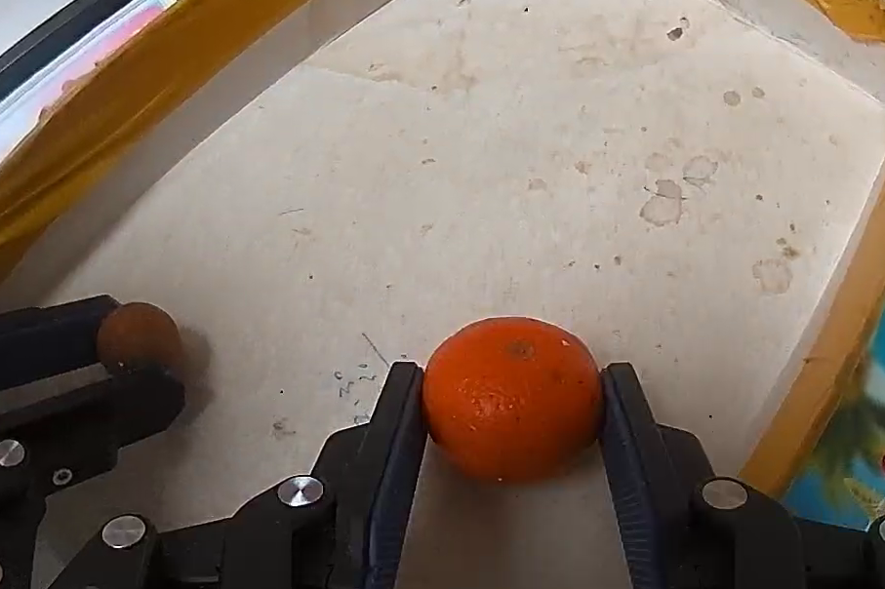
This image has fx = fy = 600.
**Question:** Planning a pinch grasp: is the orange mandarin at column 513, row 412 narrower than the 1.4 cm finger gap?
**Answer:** no

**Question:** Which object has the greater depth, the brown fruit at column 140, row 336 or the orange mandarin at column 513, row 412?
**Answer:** brown fruit

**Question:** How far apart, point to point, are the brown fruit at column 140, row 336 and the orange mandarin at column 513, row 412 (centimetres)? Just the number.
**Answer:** 9.4

